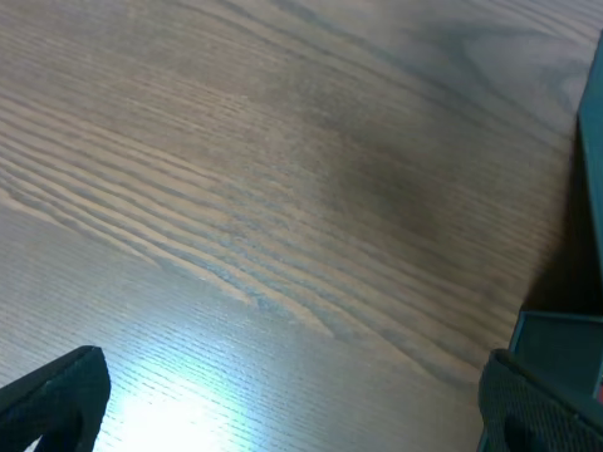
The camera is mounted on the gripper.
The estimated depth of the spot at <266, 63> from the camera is 32.1 cm.
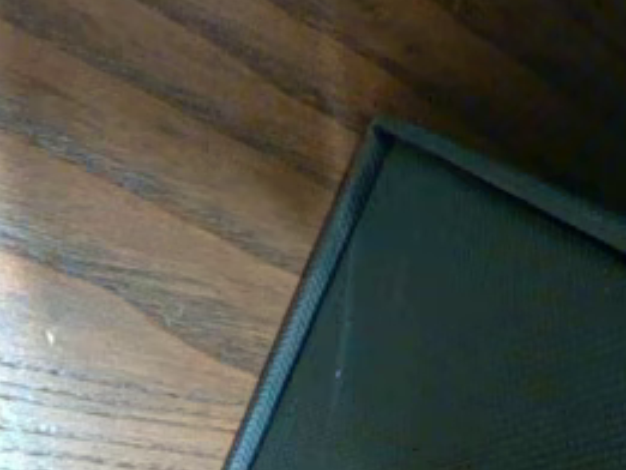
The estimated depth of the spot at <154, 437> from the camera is 12.9 cm.
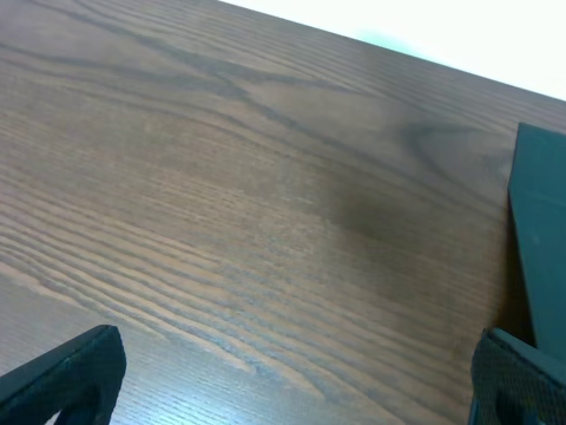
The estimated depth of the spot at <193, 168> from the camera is 36.9 cm.
